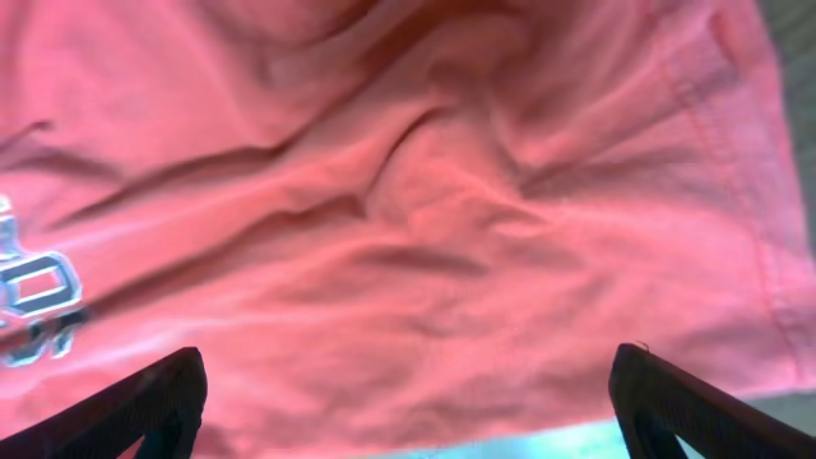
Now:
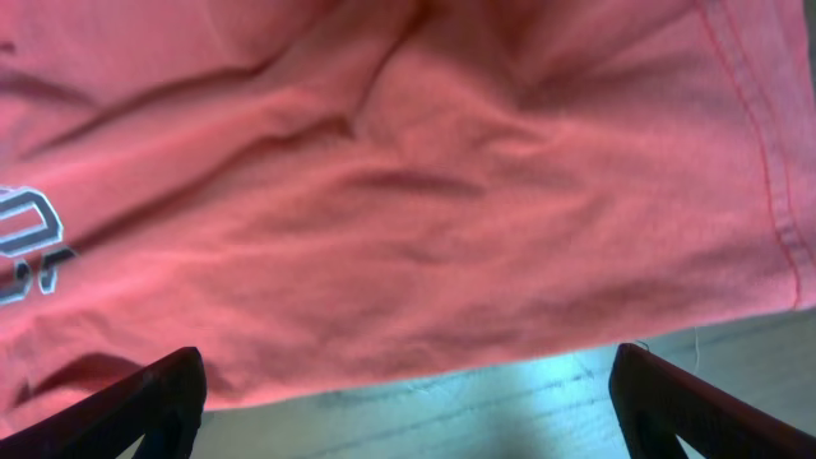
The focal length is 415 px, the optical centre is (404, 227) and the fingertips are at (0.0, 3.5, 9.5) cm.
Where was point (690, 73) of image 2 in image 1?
[681, 166]
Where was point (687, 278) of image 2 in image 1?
[689, 356]
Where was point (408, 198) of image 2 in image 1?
[416, 274]
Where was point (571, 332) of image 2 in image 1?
[576, 406]
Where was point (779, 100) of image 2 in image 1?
[767, 192]
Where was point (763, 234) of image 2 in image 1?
[760, 316]
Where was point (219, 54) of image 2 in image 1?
[241, 134]
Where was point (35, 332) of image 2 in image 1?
[42, 394]
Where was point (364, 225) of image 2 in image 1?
[373, 298]
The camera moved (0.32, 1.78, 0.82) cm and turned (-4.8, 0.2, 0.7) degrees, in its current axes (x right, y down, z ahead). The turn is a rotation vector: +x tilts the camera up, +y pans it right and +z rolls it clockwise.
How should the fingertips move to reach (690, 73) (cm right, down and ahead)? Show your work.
In image 1: (681, 166)
Lens distortion: small
Corrected for the turn = (681, 166) rotated by (4.8, -0.2, -0.7) degrees = (682, 127)
Shift in y = 127 - 73 = 54 px
Pixels from centre = 127 - 227 = -100 px
Depth = (focal length · move down - pixels from centre · move ahead) / shift = (415 · 1.78 - (-100) · 0.82) / 54 = (738.7 - (-82)) / 54 = 820.7 / 54 = 15.2 cm
Right of the camera = (x - centre x) · depth / focal length = (690 - 404) · 15.2 / 415 = 10.5 cm
Down from the camera = (y - centre y) · depth / focal length = (73 - 227) · 15.2 / 415 = -5.6 cm
Offset = (right, down, depth) - fingertips = (10.5, -5.6, 15.2) - (0.0, 3.5, 9.5) = (10.5, -9.1, 5.7) cm
If I closed now, would that point be between the fingertips? no
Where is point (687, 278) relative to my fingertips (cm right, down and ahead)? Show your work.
In image 1: (689, 356)
Lens distortion: small
Corrected for the turn = (689, 356) rotated by (4.8, -0.2, -0.7) degrees = (682, 315)
Shift in y = 315 - 278 = 37 px
Pixels from centre = 315 - 227 = 88 px
Depth = (focal length · move down - pixels from centre · move ahead) / shift = (415 · 1.78 - 88 · 0.82) / 37 = (738.7 - 72.16) / 37 = 666.54 / 37 = 18.0 cm
Right of the camera = (x - centre x) · depth / focal length = (687 - 404) · 18.0 / 415 = 12.3 cm
Down from the camera = (y - centre y) · depth / focal length = (278 - 227) · 18.0 / 415 = 2.2 cm
Offset = (right, down, depth) - fingertips = (12.3, 2.2, 18.0) - (0.0, 3.5, 9.5) = (12.3, -1.3, 8.5) cm
If I closed now, would that point be between the fingertips? no
